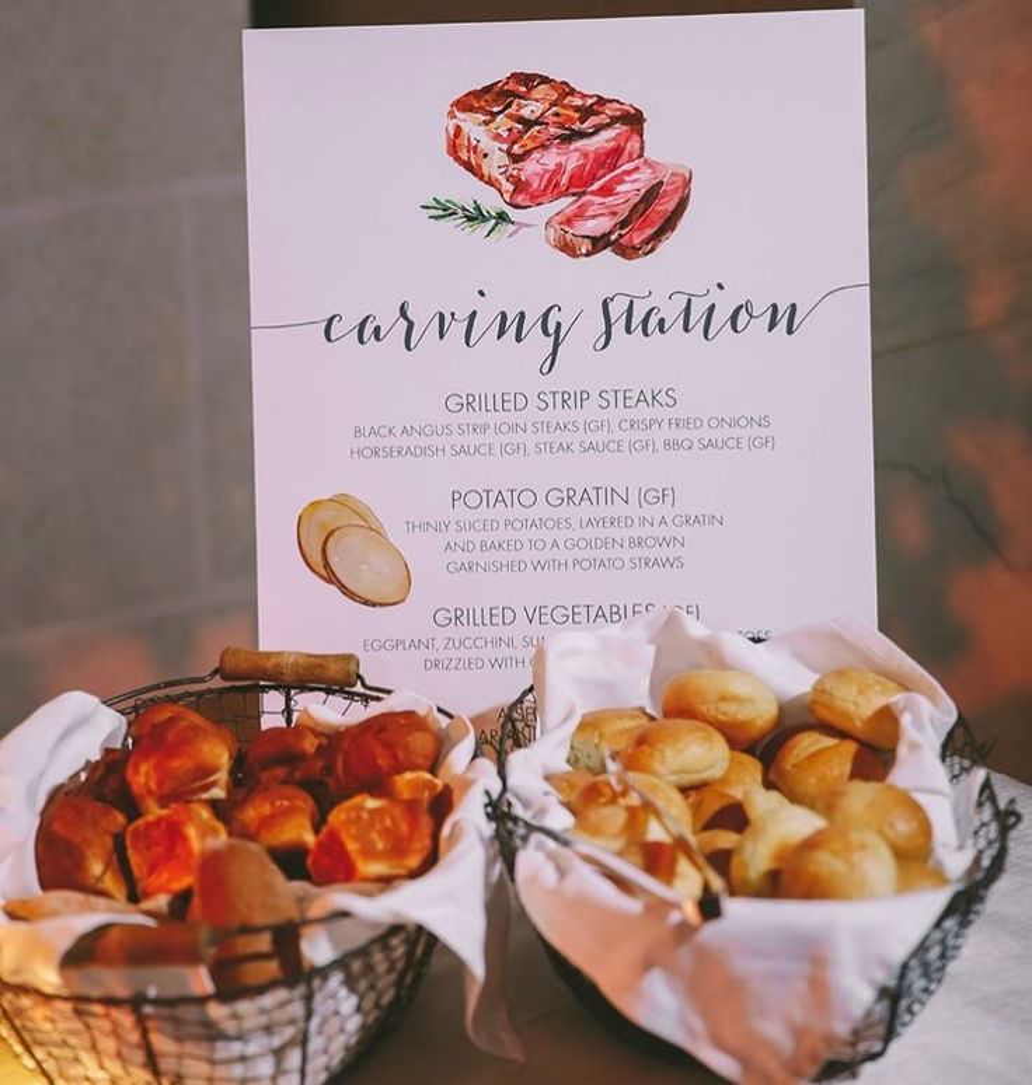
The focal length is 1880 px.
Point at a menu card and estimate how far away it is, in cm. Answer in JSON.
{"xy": [558, 337], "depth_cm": 100.3}
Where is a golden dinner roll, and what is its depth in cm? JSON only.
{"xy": [724, 704], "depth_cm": 88.3}
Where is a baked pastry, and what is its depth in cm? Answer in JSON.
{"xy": [247, 904], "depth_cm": 74.3}
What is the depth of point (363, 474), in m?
1.004
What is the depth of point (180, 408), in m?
1.239
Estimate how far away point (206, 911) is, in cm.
74.6
